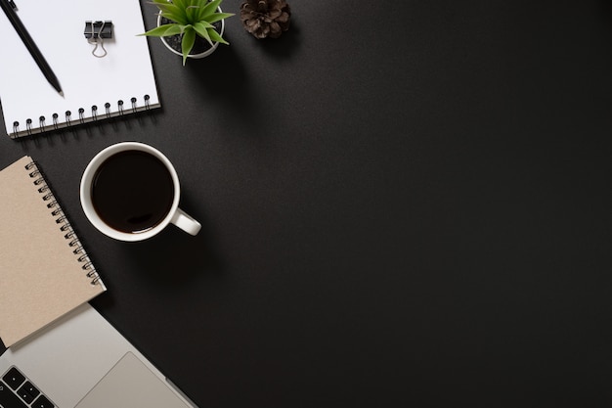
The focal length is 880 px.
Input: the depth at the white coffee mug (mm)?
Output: Roughly 812mm
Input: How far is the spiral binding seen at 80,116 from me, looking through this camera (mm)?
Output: Roughly 849mm
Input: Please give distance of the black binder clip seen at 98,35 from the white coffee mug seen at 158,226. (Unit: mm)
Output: Roughly 196mm
